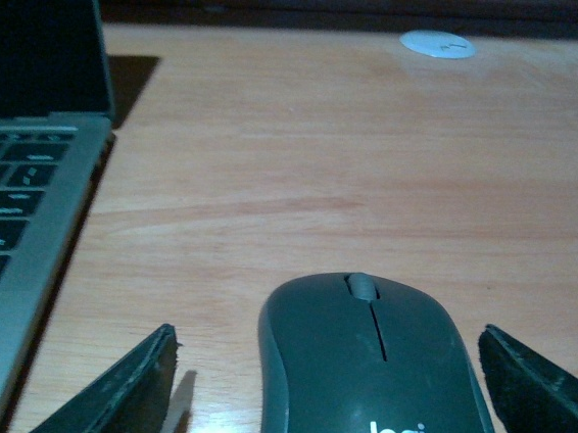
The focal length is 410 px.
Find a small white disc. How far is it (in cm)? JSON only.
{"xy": [436, 43], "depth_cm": 37.9}
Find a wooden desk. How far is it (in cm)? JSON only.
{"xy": [301, 184], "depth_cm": 20.7}
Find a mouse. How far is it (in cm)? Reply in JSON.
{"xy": [373, 399], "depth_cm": 9.0}
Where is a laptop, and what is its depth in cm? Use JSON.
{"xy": [15, 204], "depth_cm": 16.4}
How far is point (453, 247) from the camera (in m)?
0.180
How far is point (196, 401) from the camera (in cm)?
12.3
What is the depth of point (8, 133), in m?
0.208
